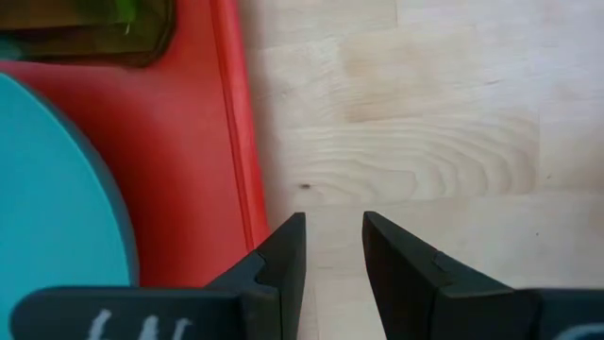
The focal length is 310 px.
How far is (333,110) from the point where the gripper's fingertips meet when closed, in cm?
8.7

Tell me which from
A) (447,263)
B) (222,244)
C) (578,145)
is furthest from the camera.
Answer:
(222,244)

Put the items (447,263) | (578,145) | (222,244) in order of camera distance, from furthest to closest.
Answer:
(222,244), (578,145), (447,263)

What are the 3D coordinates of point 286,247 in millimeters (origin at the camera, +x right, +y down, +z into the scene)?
(-4, 19, 76)

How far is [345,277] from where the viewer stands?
19.3cm

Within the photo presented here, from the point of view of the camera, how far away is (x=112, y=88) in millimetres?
197

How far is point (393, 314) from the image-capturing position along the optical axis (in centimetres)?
7.8

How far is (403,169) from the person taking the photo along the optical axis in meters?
0.175

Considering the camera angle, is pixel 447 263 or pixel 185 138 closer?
pixel 447 263

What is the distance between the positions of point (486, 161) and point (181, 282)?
0.207 meters

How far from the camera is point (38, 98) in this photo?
0.167 m

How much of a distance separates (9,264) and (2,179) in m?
0.066

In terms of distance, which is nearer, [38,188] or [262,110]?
[262,110]

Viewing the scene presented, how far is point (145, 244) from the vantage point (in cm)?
21.2

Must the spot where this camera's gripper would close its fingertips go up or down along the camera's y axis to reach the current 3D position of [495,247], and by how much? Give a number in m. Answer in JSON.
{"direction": "down", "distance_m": 0.024}

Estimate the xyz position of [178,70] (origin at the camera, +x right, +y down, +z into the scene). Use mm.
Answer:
(-76, -62, 186)

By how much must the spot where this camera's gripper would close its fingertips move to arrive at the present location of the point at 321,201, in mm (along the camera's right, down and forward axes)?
(1, 0, 78)

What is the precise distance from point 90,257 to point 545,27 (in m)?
0.302

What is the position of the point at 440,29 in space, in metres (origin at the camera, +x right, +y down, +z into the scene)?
(0.072, -0.074, 0.159)

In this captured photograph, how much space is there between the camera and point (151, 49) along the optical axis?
0.582 feet

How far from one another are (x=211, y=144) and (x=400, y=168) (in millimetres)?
115

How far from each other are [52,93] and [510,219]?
29.9 centimetres

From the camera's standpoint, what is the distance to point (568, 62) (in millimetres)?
150

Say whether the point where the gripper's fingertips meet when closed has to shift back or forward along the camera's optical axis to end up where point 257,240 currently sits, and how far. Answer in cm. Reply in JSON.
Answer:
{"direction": "forward", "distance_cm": 7.2}

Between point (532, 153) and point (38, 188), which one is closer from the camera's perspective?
point (532, 153)

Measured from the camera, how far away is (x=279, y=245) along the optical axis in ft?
0.256

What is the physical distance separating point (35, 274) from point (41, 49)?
168mm
